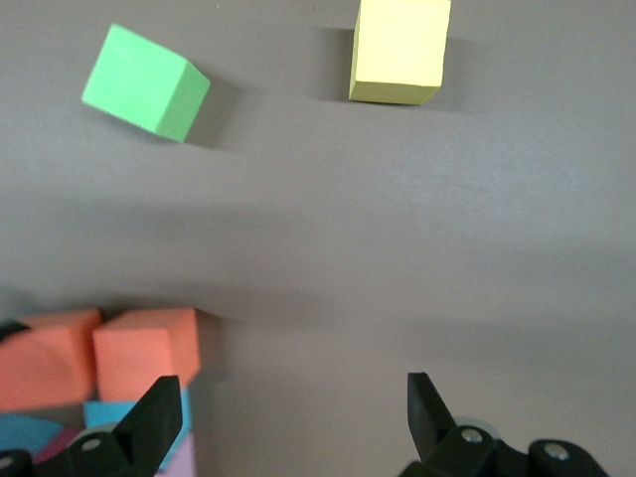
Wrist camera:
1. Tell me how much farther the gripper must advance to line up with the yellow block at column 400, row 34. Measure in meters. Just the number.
0.131
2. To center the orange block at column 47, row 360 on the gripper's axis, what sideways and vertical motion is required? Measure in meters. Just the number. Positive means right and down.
-0.203, 0.050
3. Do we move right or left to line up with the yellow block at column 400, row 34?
right
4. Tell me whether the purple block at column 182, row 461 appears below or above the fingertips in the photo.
below
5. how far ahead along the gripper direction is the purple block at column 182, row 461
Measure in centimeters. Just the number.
17.1
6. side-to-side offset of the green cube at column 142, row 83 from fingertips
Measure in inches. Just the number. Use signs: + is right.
-4.6
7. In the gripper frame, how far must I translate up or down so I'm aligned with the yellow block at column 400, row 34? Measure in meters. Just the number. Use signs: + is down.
-0.193
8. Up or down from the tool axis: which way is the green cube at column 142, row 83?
up
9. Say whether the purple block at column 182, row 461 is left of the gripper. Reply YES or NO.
YES
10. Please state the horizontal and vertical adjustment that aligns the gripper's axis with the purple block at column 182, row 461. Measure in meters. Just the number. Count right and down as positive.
-0.115, 0.165
